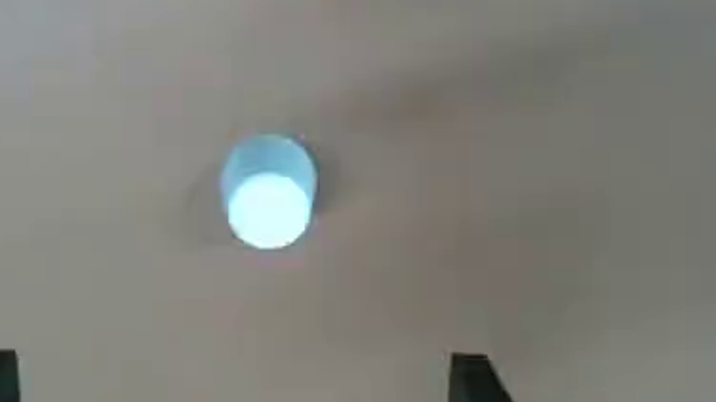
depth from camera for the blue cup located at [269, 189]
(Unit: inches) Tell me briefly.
Maybe 20.4 in.
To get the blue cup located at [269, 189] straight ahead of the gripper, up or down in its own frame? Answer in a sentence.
It's down.
